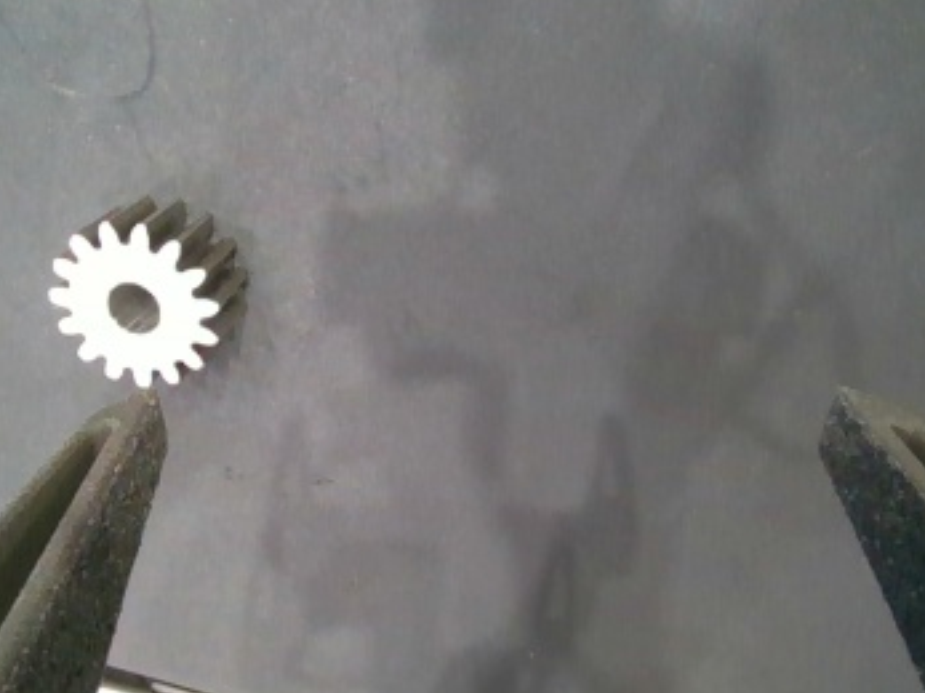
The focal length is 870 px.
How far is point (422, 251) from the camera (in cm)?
25.9
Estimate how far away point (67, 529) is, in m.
0.096
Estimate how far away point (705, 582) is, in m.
0.307
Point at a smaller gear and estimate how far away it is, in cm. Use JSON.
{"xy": [150, 299], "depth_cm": 26.0}
